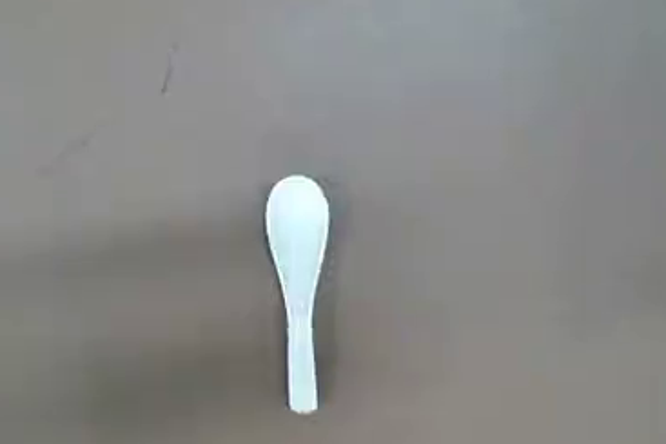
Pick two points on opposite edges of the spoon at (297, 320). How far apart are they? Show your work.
True size ≈ 14.0 cm
Opposite edges: (297, 176), (297, 412)
Apparent size = 412 − 176 = 236 px
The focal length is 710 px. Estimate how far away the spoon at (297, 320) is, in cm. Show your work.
Distance = focal length × true size / apparent size = 710 × 14.0 / 236 = 42.1 cm
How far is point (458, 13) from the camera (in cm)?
39.1
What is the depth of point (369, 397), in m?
0.423
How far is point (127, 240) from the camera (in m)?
0.412
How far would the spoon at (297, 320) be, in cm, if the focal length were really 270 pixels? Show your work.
Distance = focal length × true size / apparent size = 270 × 14.0 / 236 = 16.0 cm
